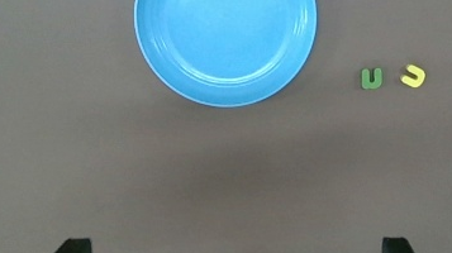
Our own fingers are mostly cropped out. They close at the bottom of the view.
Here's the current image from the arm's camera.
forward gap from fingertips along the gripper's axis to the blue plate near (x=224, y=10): 395 mm
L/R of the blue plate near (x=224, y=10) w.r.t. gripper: Left
